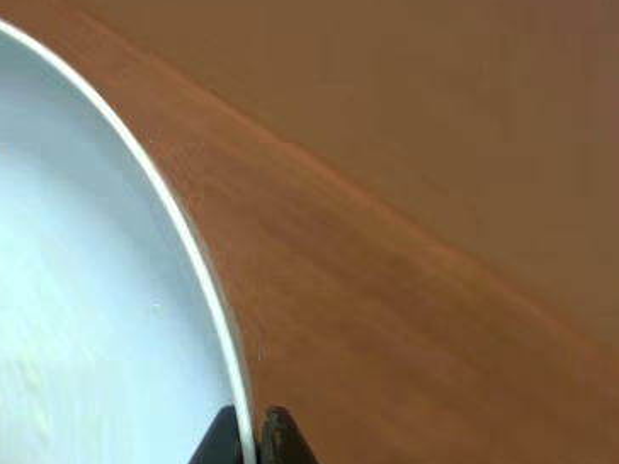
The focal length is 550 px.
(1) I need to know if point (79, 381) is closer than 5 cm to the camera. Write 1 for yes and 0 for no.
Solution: 0
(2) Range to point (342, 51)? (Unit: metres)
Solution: About 0.395 m.
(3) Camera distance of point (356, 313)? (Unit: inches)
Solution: About 14.4 in.
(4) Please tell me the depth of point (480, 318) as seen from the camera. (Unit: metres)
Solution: About 0.398 m.
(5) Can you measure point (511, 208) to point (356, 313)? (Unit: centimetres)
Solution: About 13.4 cm.
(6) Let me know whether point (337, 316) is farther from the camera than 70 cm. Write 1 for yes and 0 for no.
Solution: 0
